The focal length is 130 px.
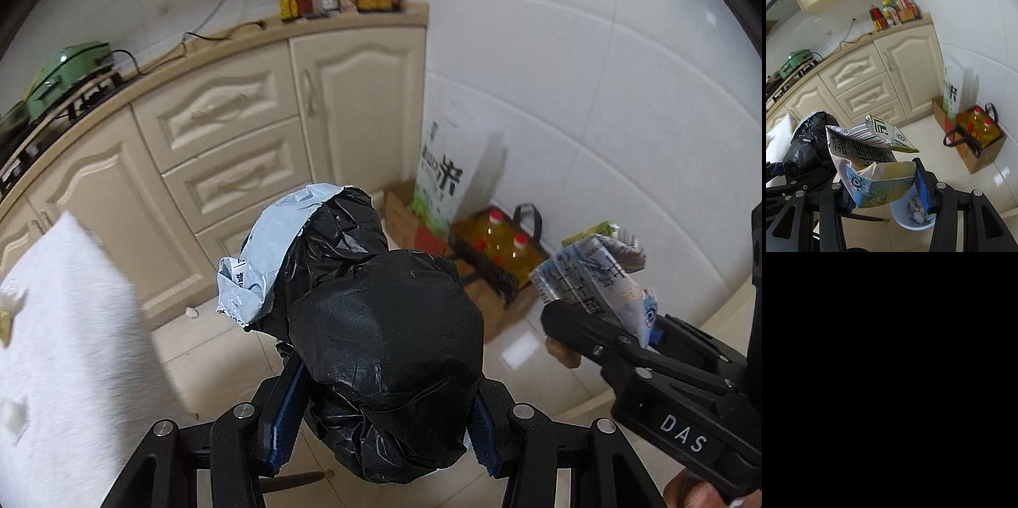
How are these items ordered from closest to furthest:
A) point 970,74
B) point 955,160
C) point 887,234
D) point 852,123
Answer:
point 970,74 < point 887,234 < point 955,160 < point 852,123

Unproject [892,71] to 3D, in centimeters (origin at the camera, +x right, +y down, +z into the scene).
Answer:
(0.1, -34.7, 75.9)

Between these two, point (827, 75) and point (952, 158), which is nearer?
point (827, 75)

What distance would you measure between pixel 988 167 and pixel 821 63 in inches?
47.64

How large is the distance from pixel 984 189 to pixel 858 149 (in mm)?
799

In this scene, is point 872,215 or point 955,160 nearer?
point 872,215

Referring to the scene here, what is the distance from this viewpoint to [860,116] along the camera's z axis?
92.6 centimetres

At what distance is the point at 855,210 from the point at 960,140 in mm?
776

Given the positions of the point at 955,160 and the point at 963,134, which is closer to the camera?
the point at 963,134

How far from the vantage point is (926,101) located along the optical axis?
3.197 ft

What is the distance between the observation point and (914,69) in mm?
784

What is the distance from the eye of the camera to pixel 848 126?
96.0 cm

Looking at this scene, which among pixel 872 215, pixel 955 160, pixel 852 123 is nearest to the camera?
pixel 872 215

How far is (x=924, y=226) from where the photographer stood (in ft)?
1.143

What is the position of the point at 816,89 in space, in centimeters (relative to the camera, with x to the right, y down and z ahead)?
(-49.3, -24.1, 71.5)

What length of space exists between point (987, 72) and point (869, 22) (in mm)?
1096

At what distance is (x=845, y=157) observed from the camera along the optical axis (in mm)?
79

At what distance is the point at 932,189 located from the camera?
75mm

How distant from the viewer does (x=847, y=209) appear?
63mm

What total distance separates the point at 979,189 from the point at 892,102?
82.4cm

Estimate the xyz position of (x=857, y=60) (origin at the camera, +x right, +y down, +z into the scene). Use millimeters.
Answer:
(-203, -387, 671)

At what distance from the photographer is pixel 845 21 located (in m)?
0.852

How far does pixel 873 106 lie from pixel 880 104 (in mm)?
55
